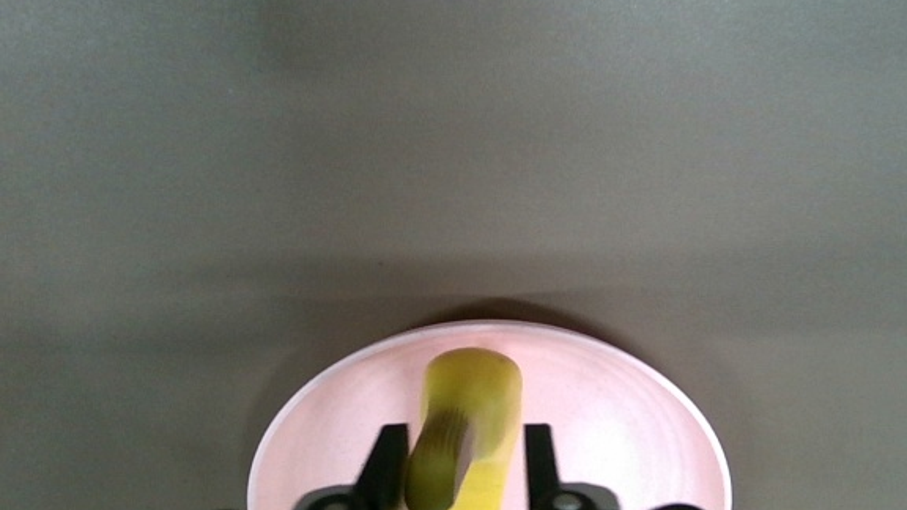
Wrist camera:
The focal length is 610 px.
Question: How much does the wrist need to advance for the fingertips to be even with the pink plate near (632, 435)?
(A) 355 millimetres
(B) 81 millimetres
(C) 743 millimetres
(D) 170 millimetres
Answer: (B) 81 millimetres

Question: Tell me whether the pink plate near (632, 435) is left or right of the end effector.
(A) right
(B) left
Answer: (A) right

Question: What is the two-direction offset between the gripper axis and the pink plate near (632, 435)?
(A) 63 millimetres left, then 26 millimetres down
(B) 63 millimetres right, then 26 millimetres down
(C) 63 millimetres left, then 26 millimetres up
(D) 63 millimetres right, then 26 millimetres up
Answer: (B) 63 millimetres right, then 26 millimetres down

